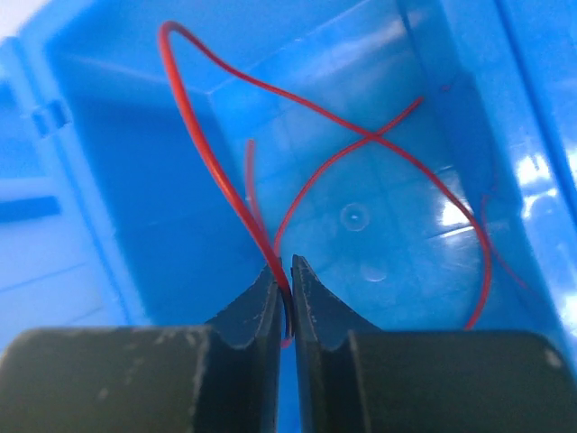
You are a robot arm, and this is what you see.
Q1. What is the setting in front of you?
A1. Inside a blue plastic bin

Q2. In three-dimensional space, how far apart are the bin floor at x=108, y=180 and the spot at pixel x=482, y=170?
A2. 141 mm

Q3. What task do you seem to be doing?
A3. Picking up or placing a thin, flexible strand

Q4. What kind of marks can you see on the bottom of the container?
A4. Small round circular marks

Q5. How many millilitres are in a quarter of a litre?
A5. 250 millilitres

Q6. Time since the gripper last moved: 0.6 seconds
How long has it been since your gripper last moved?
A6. It has been 0.6 seconds since my gripper last moved.

